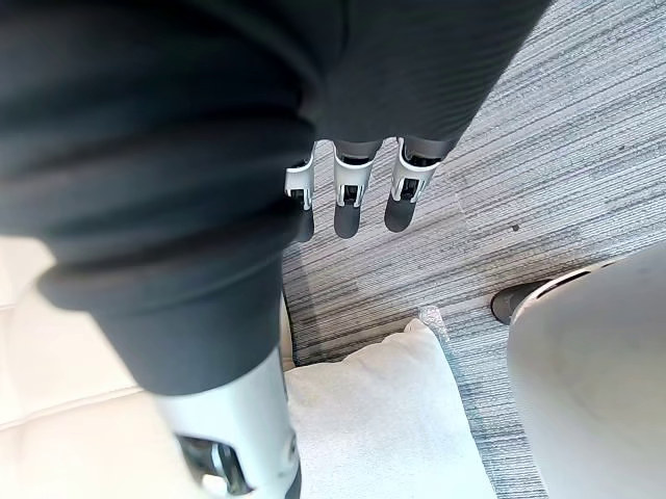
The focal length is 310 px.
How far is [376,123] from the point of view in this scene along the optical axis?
81 millimetres

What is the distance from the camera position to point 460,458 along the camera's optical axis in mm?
450

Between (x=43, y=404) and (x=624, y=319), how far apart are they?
63.7 cm

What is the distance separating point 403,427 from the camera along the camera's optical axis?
1.391ft

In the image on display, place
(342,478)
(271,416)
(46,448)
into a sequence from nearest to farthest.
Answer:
(271,416)
(342,478)
(46,448)

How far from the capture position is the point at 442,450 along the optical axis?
0.44 meters

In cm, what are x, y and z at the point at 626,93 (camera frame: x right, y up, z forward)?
(46.4, 26.1, 48.0)

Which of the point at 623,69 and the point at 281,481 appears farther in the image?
the point at 623,69

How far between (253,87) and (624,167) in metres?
0.64

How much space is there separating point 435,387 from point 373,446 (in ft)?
0.47

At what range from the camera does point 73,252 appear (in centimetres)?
4.7

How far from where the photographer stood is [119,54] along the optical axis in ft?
0.12

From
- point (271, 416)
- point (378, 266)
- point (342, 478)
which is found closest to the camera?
point (271, 416)

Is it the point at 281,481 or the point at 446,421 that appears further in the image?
the point at 446,421

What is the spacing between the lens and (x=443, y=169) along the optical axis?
1.966 ft

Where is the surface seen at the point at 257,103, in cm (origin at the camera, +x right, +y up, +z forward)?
(-1.0, 2.4, 4.8)

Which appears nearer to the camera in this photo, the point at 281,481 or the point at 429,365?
the point at 281,481

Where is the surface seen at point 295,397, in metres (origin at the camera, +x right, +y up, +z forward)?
(-0.040, -0.177, 0.411)

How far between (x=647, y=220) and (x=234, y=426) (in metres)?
0.63

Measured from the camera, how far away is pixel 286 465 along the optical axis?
0.265ft

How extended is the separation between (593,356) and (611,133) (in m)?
0.51

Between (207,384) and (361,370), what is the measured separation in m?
0.43

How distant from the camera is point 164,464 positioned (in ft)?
1.20
